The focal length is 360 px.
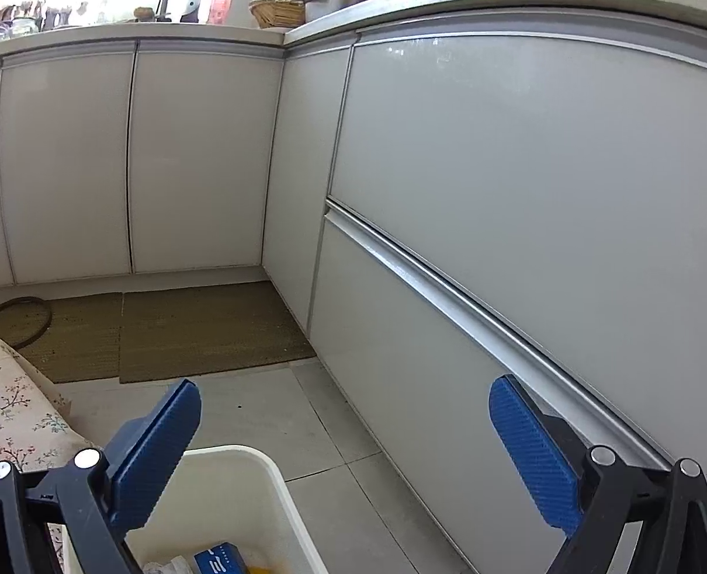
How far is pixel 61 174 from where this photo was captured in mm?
665

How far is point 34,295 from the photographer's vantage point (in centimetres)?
77.1

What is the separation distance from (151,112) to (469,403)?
921 mm

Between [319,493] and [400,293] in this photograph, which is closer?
[400,293]

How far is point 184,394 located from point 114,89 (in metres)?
0.924

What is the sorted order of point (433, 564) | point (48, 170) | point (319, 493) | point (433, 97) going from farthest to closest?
point (48, 170)
point (319, 493)
point (433, 564)
point (433, 97)

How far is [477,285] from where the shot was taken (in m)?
0.373

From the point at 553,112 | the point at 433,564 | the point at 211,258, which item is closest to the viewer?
the point at 553,112

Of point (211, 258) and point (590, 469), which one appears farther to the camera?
point (211, 258)

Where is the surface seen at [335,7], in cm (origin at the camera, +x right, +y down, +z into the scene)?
(-3.6, -60.2, 60.4)

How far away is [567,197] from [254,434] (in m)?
0.645

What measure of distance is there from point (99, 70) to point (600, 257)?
3.364 feet

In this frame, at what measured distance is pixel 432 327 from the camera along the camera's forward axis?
0.440 m

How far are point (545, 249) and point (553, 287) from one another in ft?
0.114

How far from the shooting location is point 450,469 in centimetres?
41.9

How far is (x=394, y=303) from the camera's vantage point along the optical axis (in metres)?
0.507

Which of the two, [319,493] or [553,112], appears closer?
[553,112]

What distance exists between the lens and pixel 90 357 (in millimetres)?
692

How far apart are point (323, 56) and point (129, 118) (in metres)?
0.505

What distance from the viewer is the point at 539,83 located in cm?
26.8

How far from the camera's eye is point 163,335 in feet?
2.725

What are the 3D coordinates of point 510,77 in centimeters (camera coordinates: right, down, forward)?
(16.0, -21.0, 29.3)

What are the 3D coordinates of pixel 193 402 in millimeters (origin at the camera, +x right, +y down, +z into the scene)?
(-49, 35, 99)
